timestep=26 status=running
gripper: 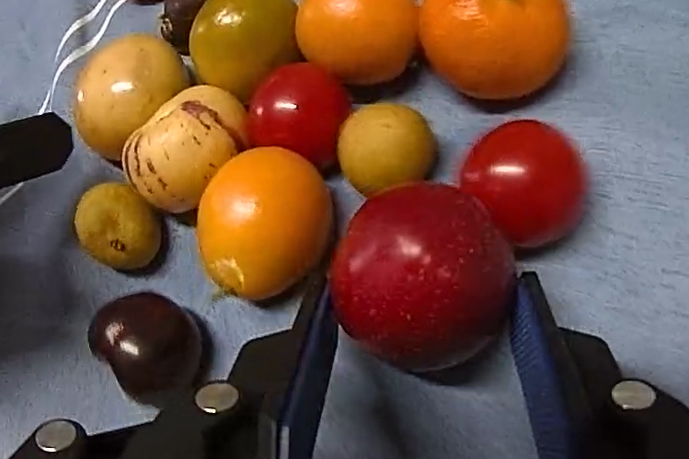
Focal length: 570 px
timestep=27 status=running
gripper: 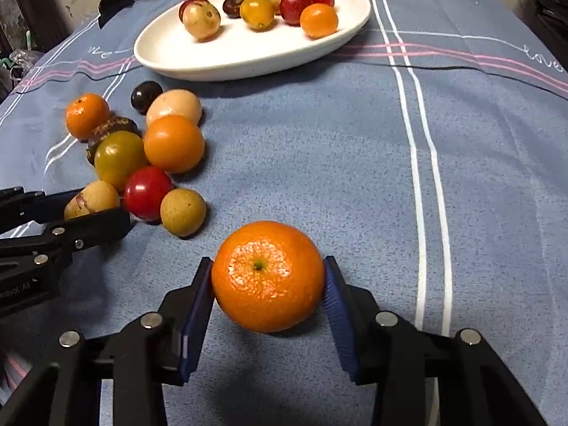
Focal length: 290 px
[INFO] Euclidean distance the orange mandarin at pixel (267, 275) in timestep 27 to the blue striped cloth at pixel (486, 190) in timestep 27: 13.6 centimeters
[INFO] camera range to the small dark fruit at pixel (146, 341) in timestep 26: 12.5 centimeters
